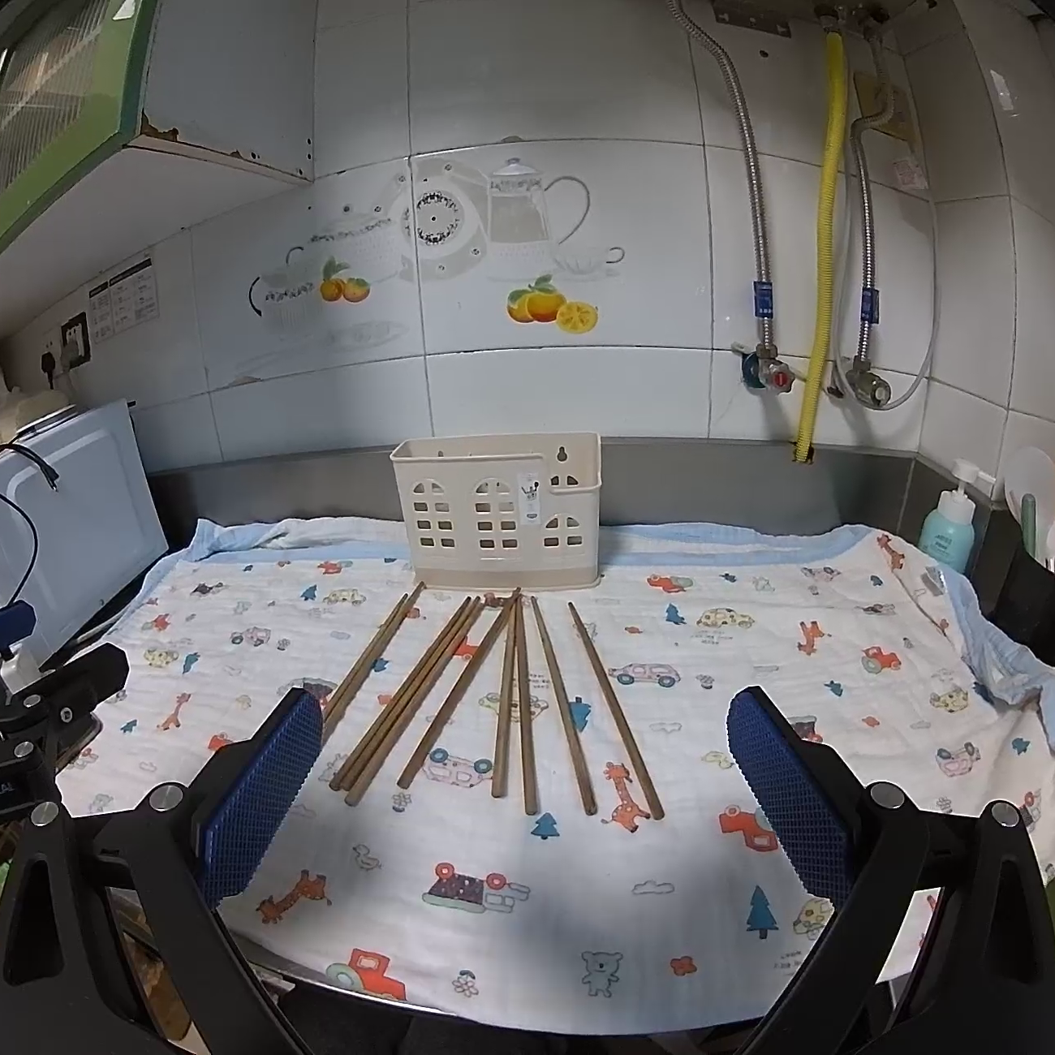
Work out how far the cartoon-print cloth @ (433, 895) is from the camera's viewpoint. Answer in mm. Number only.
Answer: 228
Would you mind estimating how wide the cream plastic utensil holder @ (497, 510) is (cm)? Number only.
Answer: 18.8
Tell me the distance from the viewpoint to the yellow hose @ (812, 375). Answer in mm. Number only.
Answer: 488
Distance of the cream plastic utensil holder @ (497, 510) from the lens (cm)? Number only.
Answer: 46.0
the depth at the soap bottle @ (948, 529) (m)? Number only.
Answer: 0.388
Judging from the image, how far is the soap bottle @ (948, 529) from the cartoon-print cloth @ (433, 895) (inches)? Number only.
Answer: 22.5
